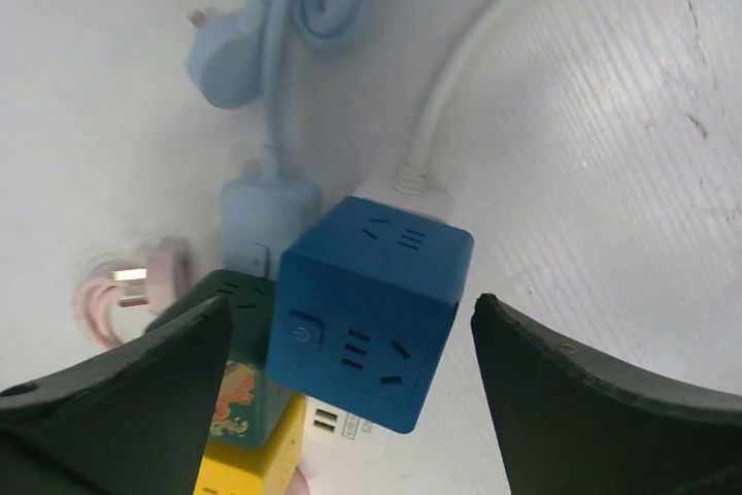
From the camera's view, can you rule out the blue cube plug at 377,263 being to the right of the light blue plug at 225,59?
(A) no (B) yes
A
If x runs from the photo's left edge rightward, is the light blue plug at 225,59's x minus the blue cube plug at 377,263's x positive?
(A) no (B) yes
A
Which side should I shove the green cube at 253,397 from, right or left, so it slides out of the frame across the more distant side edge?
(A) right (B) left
B
